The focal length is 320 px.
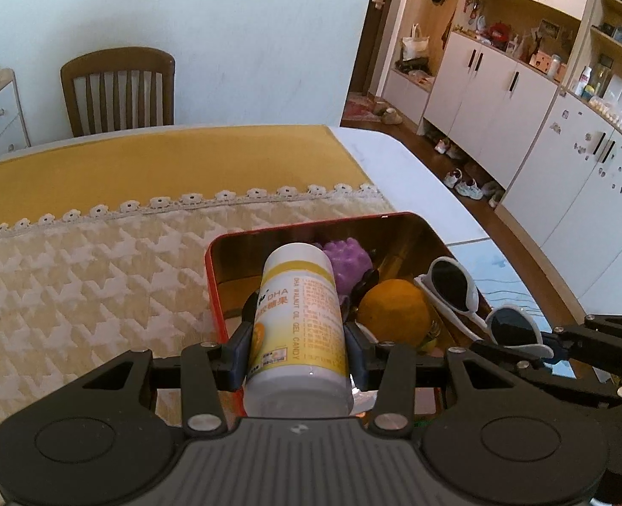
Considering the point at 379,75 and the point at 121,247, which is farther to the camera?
the point at 379,75

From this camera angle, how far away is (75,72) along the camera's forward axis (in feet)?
2.224

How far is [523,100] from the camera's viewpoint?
4.683ft

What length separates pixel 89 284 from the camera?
222 mm

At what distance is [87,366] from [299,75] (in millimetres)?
1146

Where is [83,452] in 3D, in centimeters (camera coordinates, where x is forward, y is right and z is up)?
(4.0, -4.3, -3.9)

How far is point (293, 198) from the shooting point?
0.339 m

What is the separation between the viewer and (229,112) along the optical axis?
1.061m

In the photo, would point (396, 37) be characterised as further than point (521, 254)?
Yes

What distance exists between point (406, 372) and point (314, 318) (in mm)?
52

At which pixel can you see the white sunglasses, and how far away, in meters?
(467, 299), 0.187 meters

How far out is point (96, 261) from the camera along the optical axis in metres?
0.238

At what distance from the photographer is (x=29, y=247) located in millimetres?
227

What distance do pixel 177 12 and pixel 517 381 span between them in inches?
44.36

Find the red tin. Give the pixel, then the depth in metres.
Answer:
(212, 293), 0.179 metres

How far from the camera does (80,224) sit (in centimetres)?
26.1

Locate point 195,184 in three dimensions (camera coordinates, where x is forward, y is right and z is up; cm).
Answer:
(33.0, -12.7, 7.6)

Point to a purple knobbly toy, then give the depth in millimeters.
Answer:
(350, 263), 222 millimeters

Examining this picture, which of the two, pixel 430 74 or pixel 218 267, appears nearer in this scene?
pixel 218 267

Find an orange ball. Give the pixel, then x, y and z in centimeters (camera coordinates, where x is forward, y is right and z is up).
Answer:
(395, 312), at (19.8, 5.5, -3.8)

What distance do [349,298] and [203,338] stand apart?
10.9 centimetres
